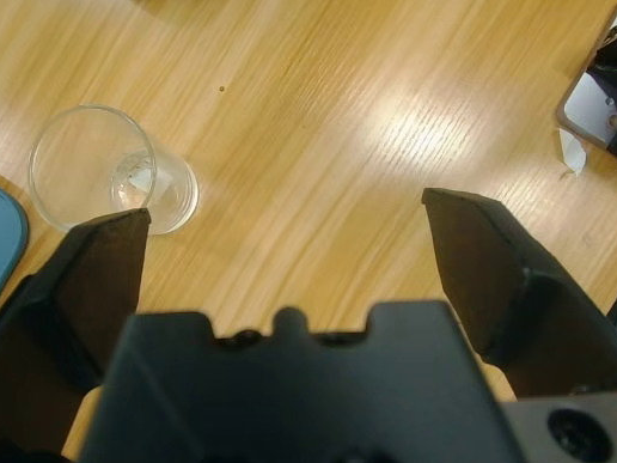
Depth estimate for point (545, 140), please.
26.7 centimetres.
Estimate the distance from the camera to point (195, 375).
4.8 centimetres.
For this image, is the camera closer to point (605, 275) or not, when compared with point (512, 310)? Yes or no?
No.
I need to know if point (551, 322) is closer than 4 centimetres to the camera. Yes or no?
No.
Let me know the depth of point (421, 30).
26.8 centimetres.
How far is point (544, 318) from me, looking through this camera?
7.5 centimetres.
what's the real distance point (544, 318) to point (421, 30)
25.6 centimetres.
